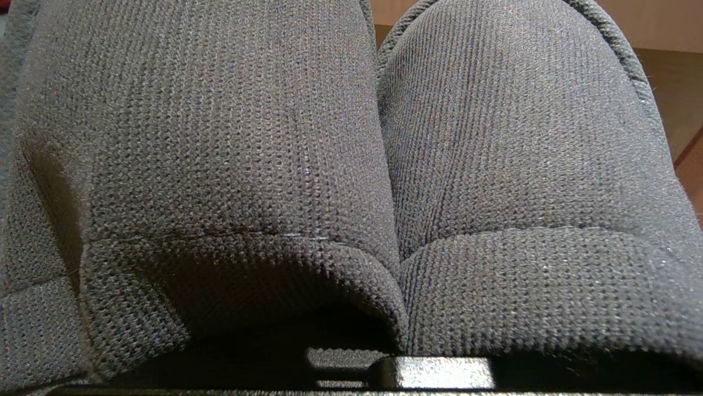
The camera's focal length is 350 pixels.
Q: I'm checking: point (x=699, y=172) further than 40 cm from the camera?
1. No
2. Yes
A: 2. Yes
